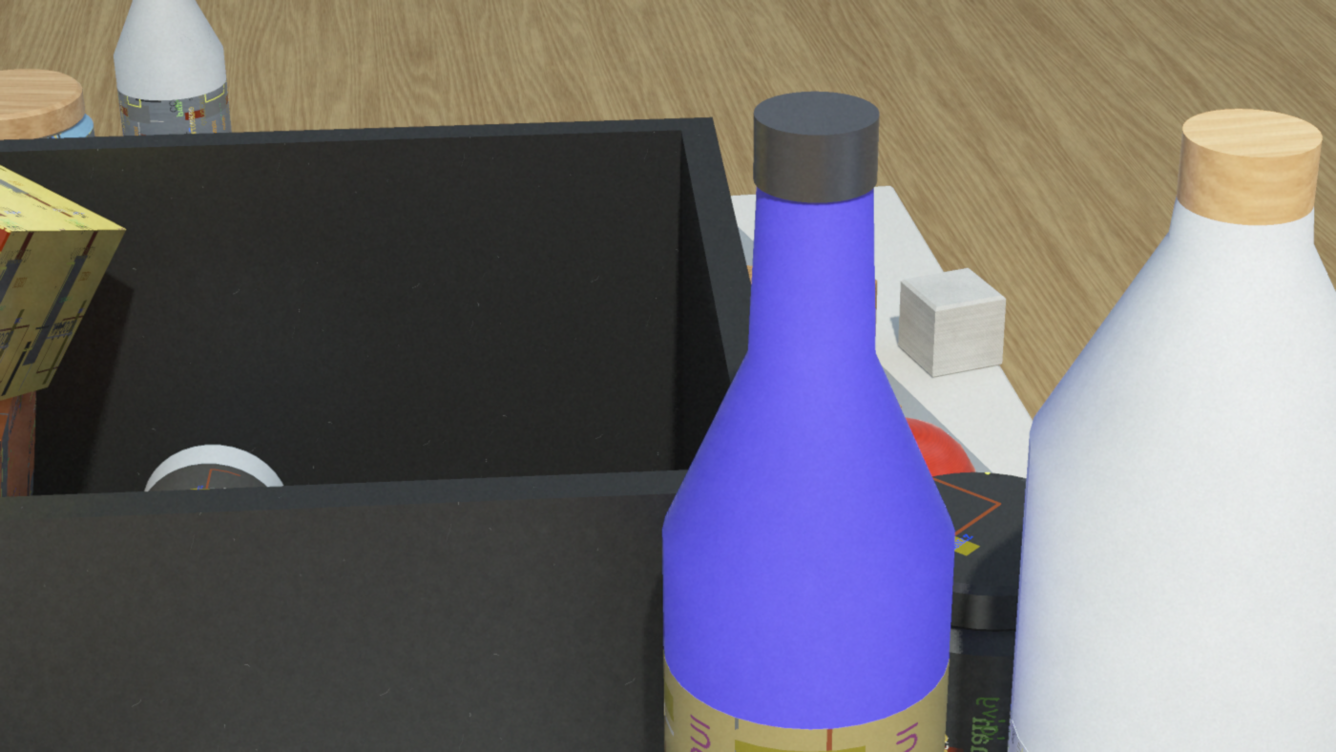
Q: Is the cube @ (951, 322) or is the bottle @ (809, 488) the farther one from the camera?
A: cube
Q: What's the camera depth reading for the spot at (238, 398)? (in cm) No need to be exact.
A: 96
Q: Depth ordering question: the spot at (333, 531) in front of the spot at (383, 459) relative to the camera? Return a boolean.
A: True
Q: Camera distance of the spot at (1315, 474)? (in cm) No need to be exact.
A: 52
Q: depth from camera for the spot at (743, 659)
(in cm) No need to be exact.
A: 59
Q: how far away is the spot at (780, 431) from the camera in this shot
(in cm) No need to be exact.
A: 58
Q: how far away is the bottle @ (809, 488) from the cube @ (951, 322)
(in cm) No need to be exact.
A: 53
